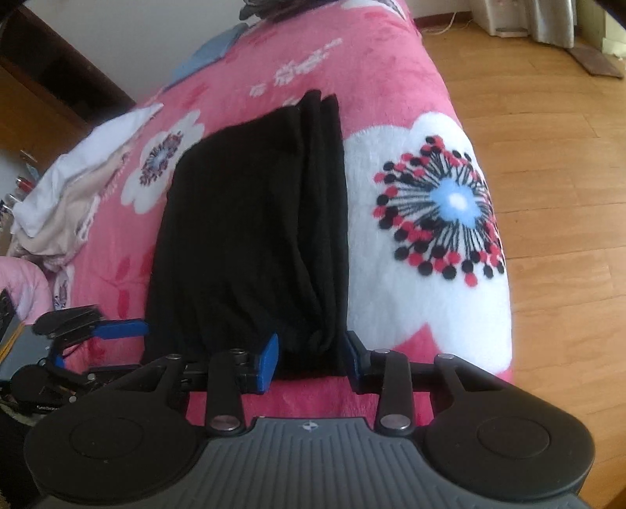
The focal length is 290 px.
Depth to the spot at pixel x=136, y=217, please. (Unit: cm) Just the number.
43.9
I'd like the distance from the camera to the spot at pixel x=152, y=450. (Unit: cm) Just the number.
4.0
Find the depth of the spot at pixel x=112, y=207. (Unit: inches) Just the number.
20.6
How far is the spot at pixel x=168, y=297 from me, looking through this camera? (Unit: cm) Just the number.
29.0
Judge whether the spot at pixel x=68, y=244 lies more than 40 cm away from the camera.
yes
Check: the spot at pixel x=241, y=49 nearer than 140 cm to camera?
yes
